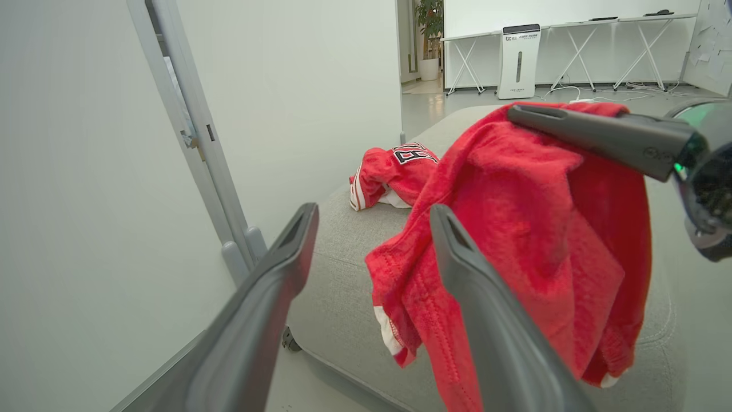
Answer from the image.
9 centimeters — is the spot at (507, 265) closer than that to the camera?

No

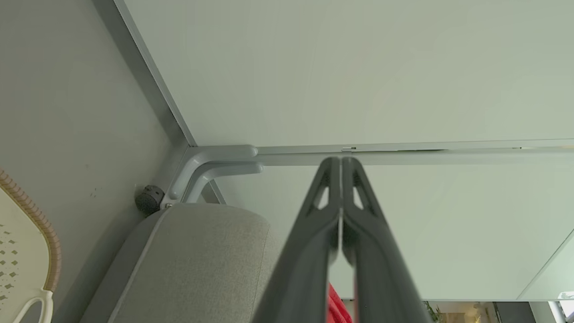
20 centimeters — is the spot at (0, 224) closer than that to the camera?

No

